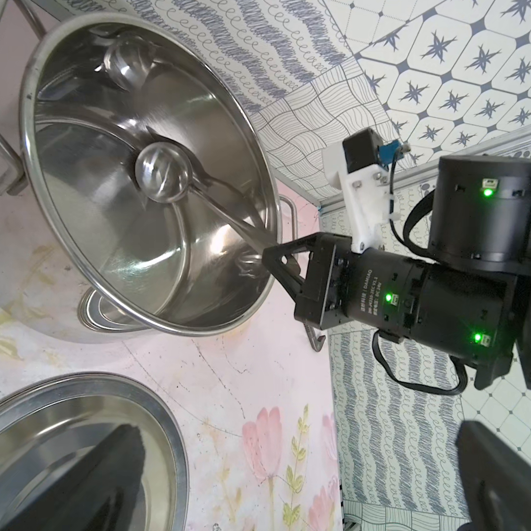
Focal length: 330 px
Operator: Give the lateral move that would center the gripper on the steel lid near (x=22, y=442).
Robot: Left: 23.8 cm
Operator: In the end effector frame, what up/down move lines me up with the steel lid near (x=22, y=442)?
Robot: Down: 17.6 cm
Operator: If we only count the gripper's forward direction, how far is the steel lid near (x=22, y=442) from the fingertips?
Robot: 12.3 cm
